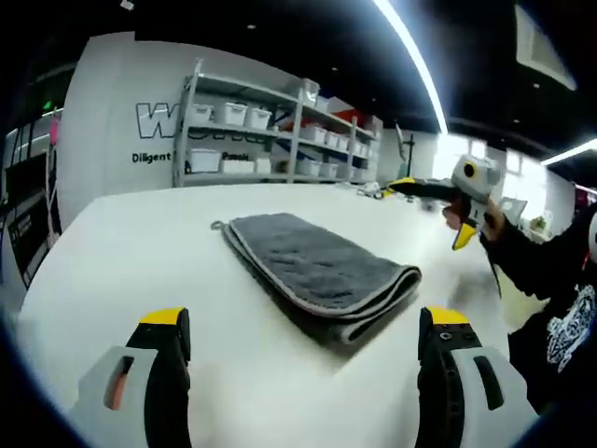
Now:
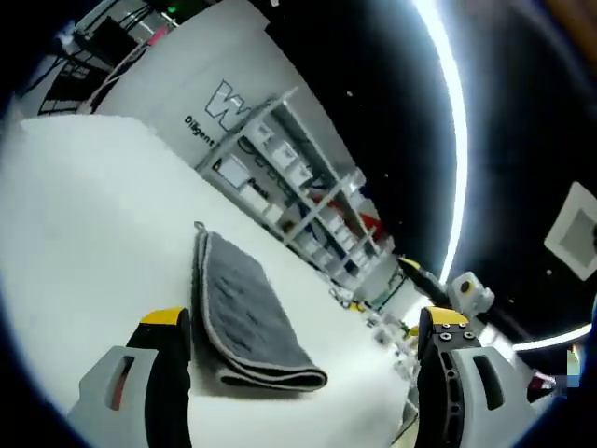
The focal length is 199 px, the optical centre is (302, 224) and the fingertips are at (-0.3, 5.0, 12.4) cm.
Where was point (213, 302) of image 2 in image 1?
[286, 278]
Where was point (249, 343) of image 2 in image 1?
[343, 288]
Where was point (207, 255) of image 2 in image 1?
[244, 242]
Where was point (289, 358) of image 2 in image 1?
[379, 276]
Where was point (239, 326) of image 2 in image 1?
[321, 281]
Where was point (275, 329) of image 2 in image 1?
[350, 258]
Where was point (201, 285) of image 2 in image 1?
[261, 272]
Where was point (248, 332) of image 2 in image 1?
[334, 280]
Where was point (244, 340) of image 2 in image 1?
[337, 289]
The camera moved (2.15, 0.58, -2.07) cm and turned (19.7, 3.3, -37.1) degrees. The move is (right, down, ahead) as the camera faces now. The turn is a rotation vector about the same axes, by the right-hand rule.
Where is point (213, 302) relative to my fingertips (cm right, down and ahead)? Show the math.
Same point in image 1: (286, 278)
Lens distortion: too large to triangulate
Depth ≈ 21.0 cm
Right of the camera ≈ -10.8 cm
Down from the camera ≈ 9.6 cm
Offset = (right, down, depth) − fingertips = (-10.8, 9.6, 21.0) − (-0.3, 5.0, 12.4) = (-10.5, 4.6, 8.6) cm
Between the fingers? no
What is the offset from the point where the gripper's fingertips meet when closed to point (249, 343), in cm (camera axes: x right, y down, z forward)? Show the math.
Same point in image 1: (343, 288)
Lens distortion: too large to triangulate
Depth ≈ 18.8 cm
Right of the camera ≈ -5.9 cm
Down from the camera ≈ 13.4 cm
Offset = (right, down, depth) − fingertips = (-5.9, 13.4, 18.8) − (-0.3, 5.0, 12.4) = (-5.6, 8.4, 6.4) cm
Between the fingers? no
